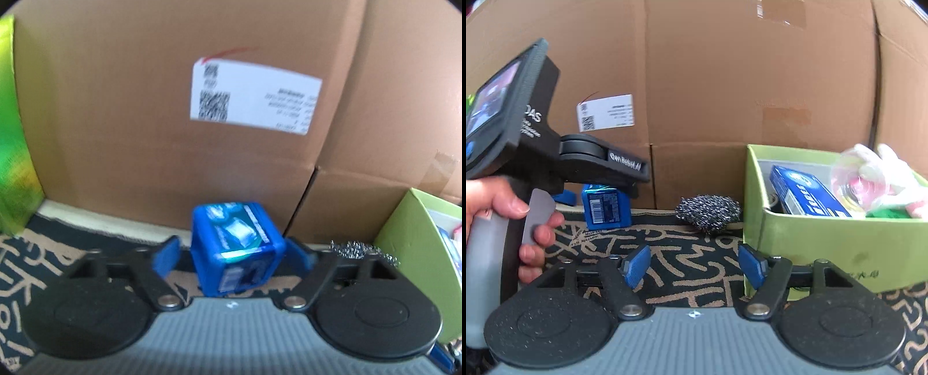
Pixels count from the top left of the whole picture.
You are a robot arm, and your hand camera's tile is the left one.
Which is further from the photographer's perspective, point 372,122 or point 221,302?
point 372,122

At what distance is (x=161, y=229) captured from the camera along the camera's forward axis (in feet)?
0.666

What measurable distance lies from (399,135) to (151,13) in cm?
20.5

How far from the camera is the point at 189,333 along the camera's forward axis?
48 mm

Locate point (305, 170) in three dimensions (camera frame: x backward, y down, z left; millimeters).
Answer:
(-162, -14, -58)

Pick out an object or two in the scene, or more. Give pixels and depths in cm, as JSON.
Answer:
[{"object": "large cardboard box", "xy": [130, 115], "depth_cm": 13.4}, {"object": "white shipping label", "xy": [254, 98], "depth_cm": 12.8}, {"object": "small blue box", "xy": [236, 248], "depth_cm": 13.9}]

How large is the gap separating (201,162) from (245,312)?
11.8 centimetres

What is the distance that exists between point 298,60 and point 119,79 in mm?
116

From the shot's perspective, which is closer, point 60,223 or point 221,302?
point 221,302

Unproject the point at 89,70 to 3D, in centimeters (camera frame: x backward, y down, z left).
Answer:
(-11.0, -8.3, 10.1)

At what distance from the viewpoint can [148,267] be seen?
8.4 centimetres

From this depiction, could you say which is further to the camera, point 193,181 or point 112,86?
point 193,181

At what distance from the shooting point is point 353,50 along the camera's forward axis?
101 millimetres

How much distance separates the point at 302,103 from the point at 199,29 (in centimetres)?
8.0

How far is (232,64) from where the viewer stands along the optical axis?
114mm

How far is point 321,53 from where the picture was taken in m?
0.106

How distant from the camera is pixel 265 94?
0.412 feet

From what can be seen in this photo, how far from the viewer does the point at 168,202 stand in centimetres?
18.4
